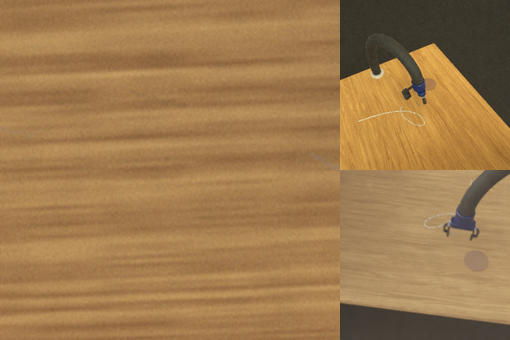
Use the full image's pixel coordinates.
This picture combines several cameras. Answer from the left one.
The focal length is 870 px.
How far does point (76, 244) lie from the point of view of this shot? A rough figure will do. about 12 cm
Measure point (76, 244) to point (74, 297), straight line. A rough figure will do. about 1 cm
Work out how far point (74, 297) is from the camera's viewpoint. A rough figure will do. about 13 cm
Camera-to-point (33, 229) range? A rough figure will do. about 12 cm
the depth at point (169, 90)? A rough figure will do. about 11 cm
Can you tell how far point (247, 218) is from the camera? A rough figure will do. about 12 cm
